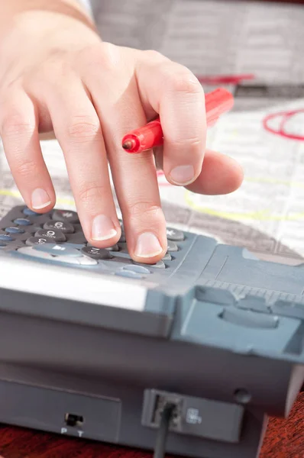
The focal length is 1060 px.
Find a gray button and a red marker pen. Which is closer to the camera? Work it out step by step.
Gray button: pixel (56, 258), depth ≈ 40.9 cm
Red marker pen: pixel (156, 130), depth ≈ 45.2 cm
Comparison: 40.9 < 45.2
Closer: gray button
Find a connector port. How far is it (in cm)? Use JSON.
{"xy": [160, 408], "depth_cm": 39.5}
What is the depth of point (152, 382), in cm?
39.0
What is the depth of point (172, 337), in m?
0.381
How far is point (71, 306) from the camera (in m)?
0.382
